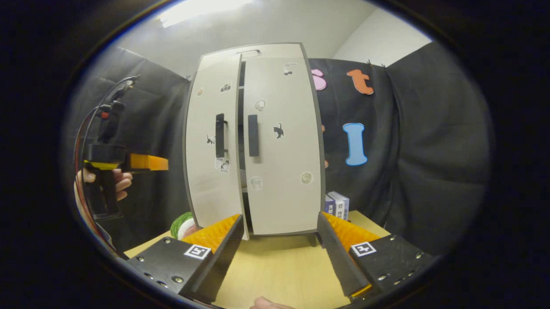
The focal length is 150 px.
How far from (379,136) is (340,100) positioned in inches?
16.53

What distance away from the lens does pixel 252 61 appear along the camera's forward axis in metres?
0.506

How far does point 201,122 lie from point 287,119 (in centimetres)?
33.5

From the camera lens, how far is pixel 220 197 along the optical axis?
0.456 m

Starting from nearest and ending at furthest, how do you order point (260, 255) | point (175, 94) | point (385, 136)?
point (260, 255)
point (385, 136)
point (175, 94)

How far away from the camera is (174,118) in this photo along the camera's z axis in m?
0.955

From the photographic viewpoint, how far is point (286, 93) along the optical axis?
0.489 metres

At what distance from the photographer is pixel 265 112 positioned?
1.594ft

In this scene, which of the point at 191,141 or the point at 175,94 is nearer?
the point at 191,141

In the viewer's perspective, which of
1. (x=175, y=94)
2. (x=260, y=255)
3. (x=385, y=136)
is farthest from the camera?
(x=175, y=94)

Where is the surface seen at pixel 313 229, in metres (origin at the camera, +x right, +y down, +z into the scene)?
(0.146, 0.328, 0.464)

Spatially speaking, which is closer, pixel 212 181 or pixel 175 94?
pixel 212 181

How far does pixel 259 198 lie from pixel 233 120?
31.6cm

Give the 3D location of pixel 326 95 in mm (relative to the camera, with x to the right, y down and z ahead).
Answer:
(373, -497, 910)

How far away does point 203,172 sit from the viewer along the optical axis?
48.6cm

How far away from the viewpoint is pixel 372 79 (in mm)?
849

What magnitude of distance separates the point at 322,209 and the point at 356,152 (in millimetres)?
609

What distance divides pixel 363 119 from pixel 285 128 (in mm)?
737

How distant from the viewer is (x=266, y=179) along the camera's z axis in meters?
0.476

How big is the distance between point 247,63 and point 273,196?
64.3 centimetres

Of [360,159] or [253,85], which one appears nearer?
[253,85]

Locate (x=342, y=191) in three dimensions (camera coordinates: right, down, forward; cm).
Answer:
(47.1, 29.0, 87.9)

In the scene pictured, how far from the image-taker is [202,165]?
0.488 metres
